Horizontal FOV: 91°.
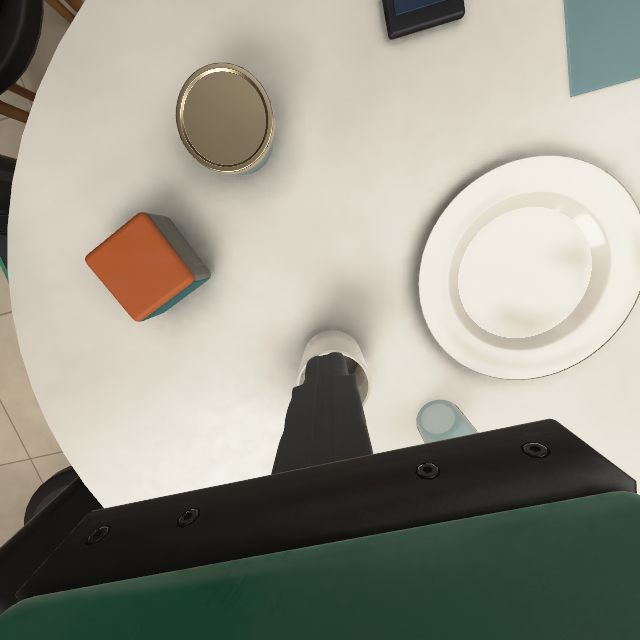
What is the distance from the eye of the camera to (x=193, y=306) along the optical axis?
1.321 feet

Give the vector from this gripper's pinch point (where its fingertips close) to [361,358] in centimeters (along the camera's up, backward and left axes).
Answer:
(-1.0, -14.9, -3.9)

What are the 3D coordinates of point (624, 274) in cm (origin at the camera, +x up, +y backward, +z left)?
(5.3, -36.4, -35.5)

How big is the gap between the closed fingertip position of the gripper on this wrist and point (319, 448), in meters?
0.088

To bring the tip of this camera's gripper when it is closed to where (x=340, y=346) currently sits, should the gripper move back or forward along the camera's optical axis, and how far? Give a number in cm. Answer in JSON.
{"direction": "forward", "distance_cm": 14.9}

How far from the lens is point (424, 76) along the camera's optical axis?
1.110ft

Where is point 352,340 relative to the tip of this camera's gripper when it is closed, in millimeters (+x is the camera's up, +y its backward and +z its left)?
(6, -201, -35)

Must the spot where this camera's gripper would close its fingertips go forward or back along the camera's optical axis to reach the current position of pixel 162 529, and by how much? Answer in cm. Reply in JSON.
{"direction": "back", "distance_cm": 11.9}

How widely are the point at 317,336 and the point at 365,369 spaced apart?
0.300 feet

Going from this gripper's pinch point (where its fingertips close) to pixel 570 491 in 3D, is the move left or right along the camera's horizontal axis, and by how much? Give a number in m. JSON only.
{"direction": "right", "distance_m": 0.035}

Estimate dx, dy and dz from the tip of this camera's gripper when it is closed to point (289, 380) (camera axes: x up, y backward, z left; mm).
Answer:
(-51, -239, 47)

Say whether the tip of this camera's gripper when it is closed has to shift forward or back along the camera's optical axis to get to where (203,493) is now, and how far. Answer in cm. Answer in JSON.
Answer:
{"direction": "back", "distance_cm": 11.1}

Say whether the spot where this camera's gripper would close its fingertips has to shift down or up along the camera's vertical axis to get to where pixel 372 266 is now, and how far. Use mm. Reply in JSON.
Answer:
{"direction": "up", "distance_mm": 97}

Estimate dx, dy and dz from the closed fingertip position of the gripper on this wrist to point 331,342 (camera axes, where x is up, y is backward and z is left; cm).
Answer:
(0.6, -16.2, -0.7)

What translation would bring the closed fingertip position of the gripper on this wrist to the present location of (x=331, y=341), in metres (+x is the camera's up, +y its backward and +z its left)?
(0.007, -0.166, -0.007)

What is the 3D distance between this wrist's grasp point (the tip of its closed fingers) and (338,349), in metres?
0.137

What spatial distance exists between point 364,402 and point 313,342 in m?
0.092

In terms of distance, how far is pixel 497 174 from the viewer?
13.48 inches

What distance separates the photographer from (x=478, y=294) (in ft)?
1.263

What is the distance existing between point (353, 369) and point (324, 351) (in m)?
0.106
